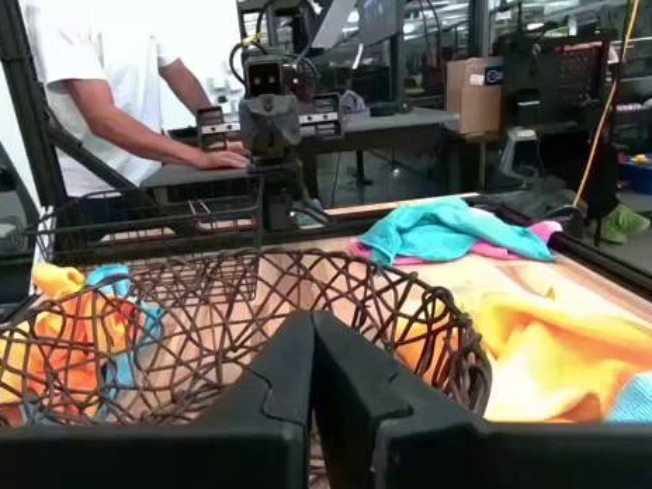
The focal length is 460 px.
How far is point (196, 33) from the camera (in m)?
3.274
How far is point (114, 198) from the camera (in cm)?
82.0
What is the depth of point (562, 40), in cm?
229.4
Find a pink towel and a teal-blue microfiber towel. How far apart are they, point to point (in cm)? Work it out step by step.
Pink towel: pixel (541, 229), depth ≈ 63.7 cm
Teal-blue microfiber towel: pixel (433, 231), depth ≈ 65.6 cm
Offset across the image ≈ 14.6 cm
Depth offset = 65.6 − 63.7 = 1.9 cm
Distance = √(offset across the image² + depth offset²) = √(14.6² + 1.9²) = 14.7 cm
